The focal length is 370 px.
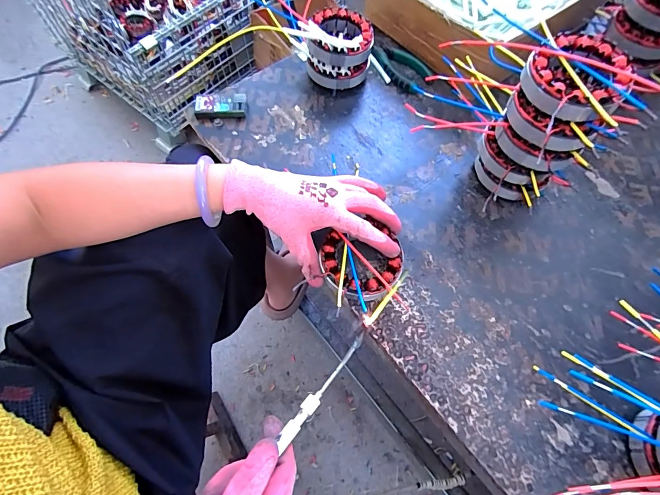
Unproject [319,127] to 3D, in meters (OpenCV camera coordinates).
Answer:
(-0.014, -0.161, 0.493)

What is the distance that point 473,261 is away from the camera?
415 millimetres

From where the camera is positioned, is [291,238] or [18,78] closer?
[291,238]

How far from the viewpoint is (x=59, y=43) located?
49.50 inches

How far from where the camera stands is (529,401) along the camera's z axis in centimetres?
35.2

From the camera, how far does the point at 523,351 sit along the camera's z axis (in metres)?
0.373

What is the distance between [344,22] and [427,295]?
1.244ft

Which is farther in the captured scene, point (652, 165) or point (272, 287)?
point (272, 287)

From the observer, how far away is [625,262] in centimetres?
41.9

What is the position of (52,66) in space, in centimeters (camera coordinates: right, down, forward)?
(-101.1, -65.8, 133.5)

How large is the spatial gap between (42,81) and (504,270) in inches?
65.58

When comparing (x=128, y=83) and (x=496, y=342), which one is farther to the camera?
(x=128, y=83)

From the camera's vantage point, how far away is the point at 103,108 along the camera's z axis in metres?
1.276

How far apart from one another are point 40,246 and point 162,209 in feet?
0.369

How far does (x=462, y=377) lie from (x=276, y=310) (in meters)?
0.469

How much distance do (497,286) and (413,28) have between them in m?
0.378

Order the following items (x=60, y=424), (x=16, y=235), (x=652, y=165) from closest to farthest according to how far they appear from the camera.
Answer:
(x=16, y=235), (x=60, y=424), (x=652, y=165)

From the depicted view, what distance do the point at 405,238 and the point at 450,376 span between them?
0.155m

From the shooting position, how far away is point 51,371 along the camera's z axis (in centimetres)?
36.7

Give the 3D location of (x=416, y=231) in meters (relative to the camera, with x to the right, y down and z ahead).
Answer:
(0.102, -0.018, 0.429)

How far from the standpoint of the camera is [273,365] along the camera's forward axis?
0.901m

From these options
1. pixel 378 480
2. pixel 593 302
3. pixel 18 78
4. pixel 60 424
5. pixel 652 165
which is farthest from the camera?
pixel 18 78

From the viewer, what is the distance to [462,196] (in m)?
0.453
